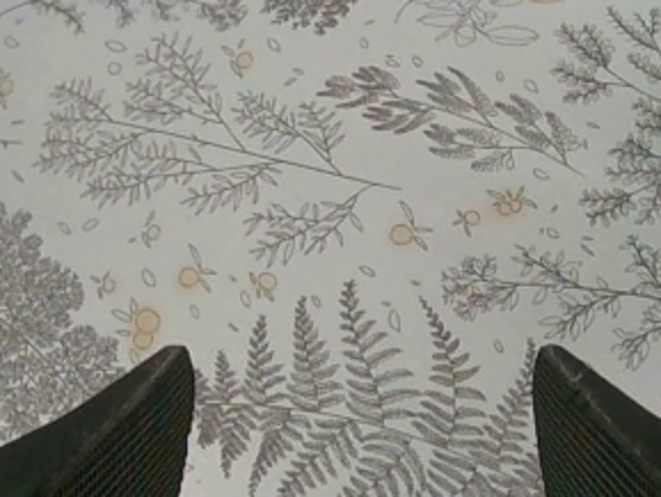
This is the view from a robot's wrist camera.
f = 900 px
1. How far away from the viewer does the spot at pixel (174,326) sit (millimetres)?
Roughly 361mm.
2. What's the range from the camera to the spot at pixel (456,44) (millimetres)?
Its depth is about 361mm.
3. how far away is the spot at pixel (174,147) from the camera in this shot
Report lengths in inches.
About 15.1in.
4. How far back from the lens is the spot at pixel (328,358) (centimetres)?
The spot at pixel (328,358) sits about 33.9cm away.
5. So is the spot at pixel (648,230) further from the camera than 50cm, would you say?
No
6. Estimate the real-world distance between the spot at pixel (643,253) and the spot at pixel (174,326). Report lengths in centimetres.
I'd say 18.2cm.
